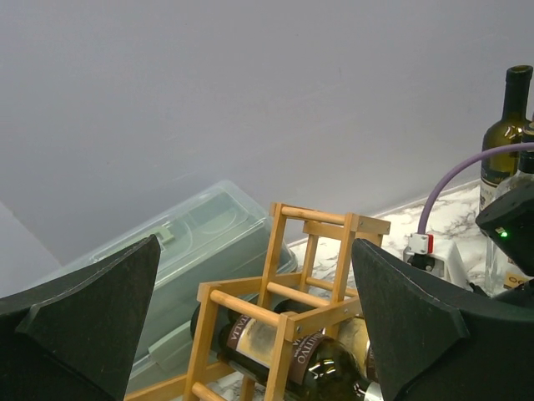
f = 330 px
The gap from the gripper tips to the rack at (351, 225) is around twenty-five centimetres.
The gap from the gripper tips to the wine bottle at (353, 334) is around thirty centimetres.
